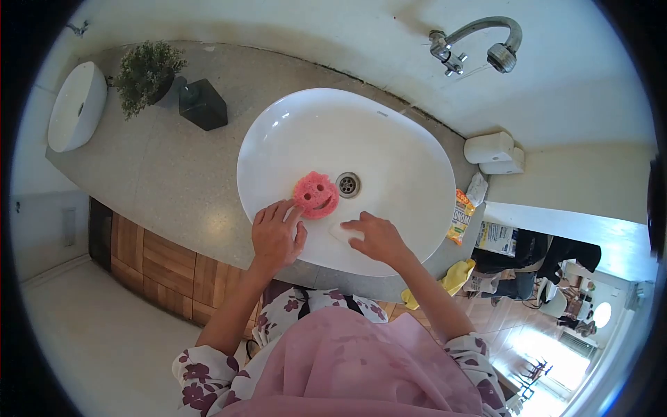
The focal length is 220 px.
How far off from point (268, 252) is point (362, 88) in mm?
482

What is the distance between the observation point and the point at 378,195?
520 mm

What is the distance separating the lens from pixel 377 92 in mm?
536

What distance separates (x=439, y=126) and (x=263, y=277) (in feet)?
2.087

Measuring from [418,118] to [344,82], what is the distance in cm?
24.0

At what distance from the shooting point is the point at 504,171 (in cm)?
53.3

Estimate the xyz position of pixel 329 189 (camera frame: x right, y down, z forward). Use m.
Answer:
(-0.015, -0.041, 0.464)

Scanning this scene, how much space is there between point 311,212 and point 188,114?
13.63 inches

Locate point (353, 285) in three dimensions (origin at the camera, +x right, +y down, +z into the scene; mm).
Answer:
(45, 216, 571)

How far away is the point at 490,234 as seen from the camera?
956 mm

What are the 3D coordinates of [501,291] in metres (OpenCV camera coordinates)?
(1.485, 0.755, 1.392)

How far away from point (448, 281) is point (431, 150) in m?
0.438

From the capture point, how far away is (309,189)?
449mm

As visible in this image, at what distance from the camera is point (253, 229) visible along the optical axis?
1.201ft

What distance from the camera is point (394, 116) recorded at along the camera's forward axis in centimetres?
42.7

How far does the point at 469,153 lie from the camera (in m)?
0.591

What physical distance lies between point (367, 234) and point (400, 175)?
0.187 meters

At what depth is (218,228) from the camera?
487 mm
